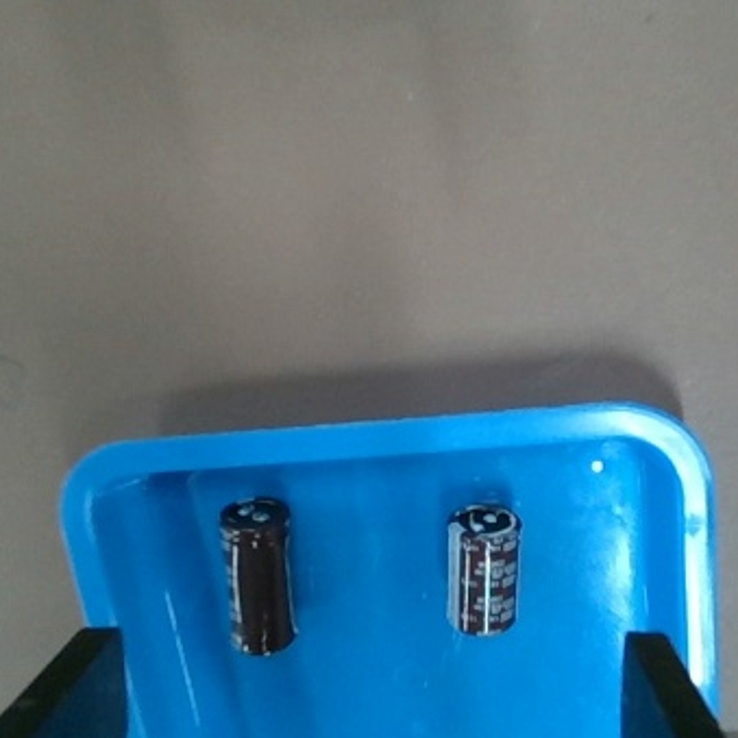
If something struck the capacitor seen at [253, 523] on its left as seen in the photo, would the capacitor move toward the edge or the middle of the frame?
The middle
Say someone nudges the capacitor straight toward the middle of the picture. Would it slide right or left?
Right
